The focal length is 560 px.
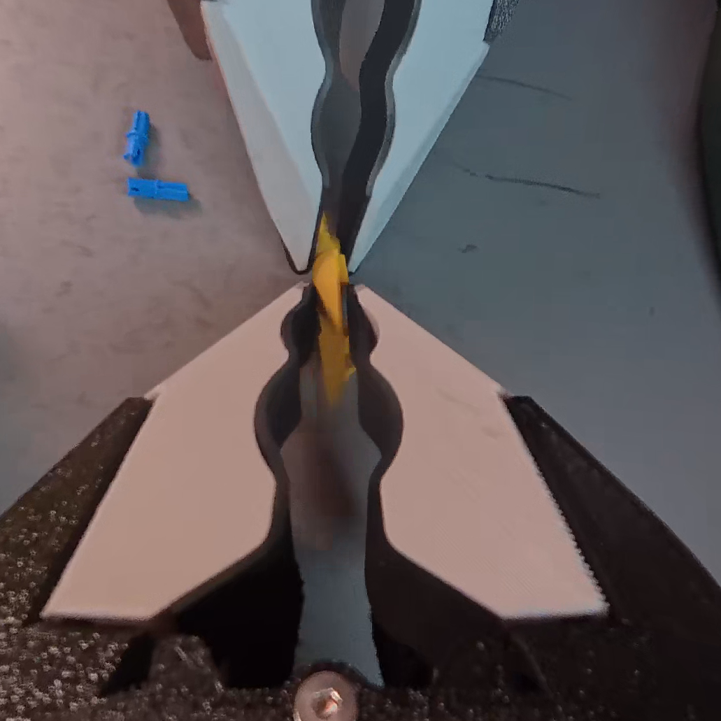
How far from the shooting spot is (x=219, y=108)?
164 mm

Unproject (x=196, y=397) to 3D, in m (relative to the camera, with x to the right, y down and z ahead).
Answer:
(-0.029, 0.006, 0.096)

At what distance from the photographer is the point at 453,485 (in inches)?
3.20

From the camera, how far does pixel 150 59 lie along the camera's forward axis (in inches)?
6.37

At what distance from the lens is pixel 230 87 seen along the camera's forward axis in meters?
0.12

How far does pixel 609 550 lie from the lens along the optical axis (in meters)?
0.07

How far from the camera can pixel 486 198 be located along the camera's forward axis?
18.0cm

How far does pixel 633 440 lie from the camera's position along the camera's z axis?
0.565ft

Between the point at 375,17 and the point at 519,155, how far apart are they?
6.5cm

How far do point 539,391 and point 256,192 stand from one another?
0.332ft

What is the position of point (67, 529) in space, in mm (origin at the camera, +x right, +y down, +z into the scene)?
(-38, 22, 73)

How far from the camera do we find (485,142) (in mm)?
184

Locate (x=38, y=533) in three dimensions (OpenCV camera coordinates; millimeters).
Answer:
(-42, 22, 72)

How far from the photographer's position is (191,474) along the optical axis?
0.265 feet
